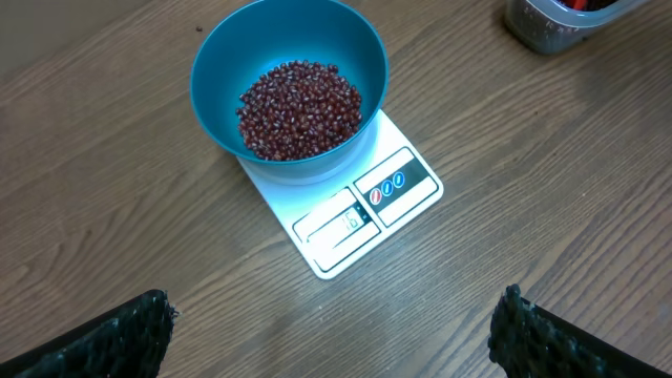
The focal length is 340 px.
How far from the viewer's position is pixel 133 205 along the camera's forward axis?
0.366 metres

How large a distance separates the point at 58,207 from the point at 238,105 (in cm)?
23.3

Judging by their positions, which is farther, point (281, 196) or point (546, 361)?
point (281, 196)

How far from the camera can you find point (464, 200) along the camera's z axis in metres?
0.348

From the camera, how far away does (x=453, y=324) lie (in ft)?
1.022

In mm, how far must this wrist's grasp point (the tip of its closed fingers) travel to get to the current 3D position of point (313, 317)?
242

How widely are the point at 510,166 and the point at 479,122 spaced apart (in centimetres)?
5.9

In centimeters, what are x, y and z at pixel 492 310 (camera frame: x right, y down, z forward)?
(14.4, 11.1, 31.3)

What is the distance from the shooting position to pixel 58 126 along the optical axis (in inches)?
15.87

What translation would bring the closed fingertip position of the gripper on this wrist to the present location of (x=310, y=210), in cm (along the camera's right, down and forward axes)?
(-2.5, -1.4, 23.6)

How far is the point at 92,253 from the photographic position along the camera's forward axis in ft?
1.152

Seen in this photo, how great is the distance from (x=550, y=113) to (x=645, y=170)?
4.22 inches

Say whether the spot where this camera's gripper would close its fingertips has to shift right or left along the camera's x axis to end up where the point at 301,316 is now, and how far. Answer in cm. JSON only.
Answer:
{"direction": "left", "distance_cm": 3.2}

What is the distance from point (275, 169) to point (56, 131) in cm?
30.5

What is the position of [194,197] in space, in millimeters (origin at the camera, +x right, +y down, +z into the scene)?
(-153, 8, 365)

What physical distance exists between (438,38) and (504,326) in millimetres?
398

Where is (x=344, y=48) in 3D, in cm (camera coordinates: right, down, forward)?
(0.8, -14.0, 33.9)

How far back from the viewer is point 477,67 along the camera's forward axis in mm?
397

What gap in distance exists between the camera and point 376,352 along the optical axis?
1.011 ft

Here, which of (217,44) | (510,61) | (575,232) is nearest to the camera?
(217,44)

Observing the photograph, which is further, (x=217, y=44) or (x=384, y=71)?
(x=217, y=44)

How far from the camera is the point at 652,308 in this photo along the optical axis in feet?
1.009

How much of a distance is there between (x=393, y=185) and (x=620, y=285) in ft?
0.754

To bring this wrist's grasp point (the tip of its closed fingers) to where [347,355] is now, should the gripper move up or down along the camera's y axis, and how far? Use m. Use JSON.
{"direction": "down", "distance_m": 0.116}

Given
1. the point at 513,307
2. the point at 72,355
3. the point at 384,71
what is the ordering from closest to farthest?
the point at 72,355, the point at 513,307, the point at 384,71

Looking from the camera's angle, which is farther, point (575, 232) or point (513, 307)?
point (575, 232)

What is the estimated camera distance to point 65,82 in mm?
423
